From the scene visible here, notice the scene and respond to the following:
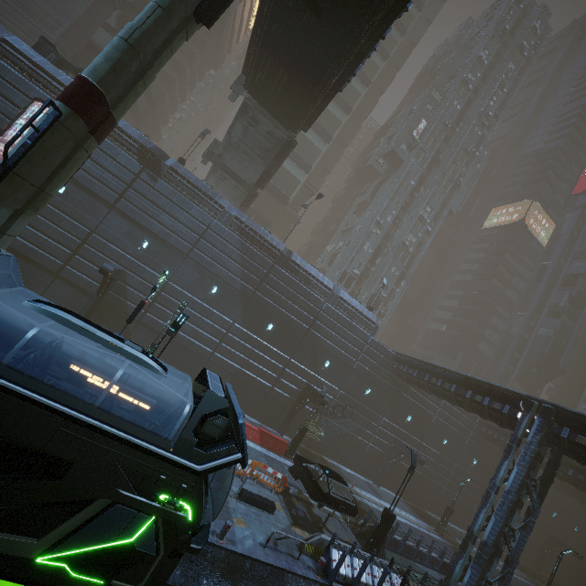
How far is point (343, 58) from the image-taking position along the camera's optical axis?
14.7m

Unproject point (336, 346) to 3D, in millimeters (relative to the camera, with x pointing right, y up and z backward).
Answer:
(4103, -5053, -27641)

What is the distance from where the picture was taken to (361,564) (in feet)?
41.2

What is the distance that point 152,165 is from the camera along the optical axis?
22.1 m

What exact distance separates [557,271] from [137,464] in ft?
246

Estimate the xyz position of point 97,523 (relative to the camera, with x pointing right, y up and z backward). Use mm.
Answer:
(-4191, -4937, -6281)

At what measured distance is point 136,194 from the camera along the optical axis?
21422 mm

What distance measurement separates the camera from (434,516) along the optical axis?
103 ft

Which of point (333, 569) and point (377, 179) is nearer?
point (333, 569)

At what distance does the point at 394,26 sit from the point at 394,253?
37.5 m

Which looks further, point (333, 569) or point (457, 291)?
point (457, 291)

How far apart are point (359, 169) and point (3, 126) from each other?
50.8 m

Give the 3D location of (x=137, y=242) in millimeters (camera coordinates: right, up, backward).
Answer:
(-11521, 3772, -21750)

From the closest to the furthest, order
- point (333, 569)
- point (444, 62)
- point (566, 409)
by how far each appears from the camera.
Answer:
point (333, 569), point (566, 409), point (444, 62)

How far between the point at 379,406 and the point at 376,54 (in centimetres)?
5303

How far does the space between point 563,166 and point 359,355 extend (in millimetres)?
68019

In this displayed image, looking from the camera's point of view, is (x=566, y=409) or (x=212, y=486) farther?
(x=566, y=409)

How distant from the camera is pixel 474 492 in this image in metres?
34.2

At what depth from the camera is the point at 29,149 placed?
28.2 feet

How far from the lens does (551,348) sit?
5206cm

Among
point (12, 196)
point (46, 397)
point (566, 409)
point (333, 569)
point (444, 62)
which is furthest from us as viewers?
point (444, 62)

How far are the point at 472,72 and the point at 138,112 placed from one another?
55.0 metres

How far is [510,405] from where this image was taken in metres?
19.0
